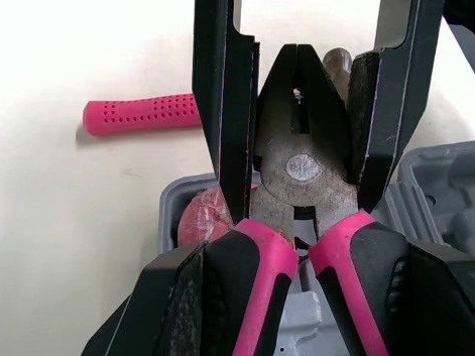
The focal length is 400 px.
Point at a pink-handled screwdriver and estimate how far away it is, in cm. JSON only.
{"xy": [106, 118], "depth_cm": 25.5}
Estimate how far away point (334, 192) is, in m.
0.10
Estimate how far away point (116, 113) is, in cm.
25.6
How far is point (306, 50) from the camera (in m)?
0.12
